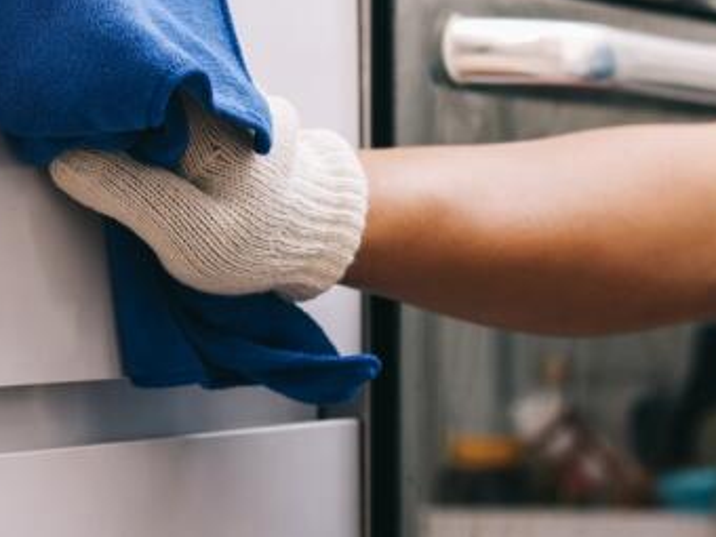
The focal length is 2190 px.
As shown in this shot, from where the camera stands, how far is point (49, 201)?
0.83 meters

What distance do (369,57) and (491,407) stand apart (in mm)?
252

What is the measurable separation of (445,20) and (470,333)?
0.17 meters

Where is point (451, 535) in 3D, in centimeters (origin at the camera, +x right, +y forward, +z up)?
(5, 114, -14)

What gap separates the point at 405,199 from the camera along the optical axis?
94 centimetres

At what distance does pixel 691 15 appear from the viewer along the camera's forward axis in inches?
54.2

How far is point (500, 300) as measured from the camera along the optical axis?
3.30 feet

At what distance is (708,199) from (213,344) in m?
0.31

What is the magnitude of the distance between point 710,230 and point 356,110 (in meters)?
0.18

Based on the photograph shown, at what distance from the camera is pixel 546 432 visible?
135cm

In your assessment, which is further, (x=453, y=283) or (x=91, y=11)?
(x=453, y=283)

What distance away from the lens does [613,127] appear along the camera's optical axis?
1.14m

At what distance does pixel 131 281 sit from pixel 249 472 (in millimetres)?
137

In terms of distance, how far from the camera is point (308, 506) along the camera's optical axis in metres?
0.99

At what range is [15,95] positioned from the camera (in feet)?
2.55

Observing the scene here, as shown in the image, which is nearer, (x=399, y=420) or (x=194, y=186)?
(x=194, y=186)

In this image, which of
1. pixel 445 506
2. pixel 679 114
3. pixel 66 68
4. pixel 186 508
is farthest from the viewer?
pixel 679 114

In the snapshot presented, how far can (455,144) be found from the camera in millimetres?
1103

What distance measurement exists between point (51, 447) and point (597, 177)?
0.31m

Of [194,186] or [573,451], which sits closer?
[194,186]

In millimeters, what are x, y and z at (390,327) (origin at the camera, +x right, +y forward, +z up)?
(16, 1068, -29)

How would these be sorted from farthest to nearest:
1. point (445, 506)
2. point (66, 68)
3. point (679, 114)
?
point (679, 114) → point (445, 506) → point (66, 68)

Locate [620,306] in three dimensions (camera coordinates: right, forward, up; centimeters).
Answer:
(13, 106, -2)
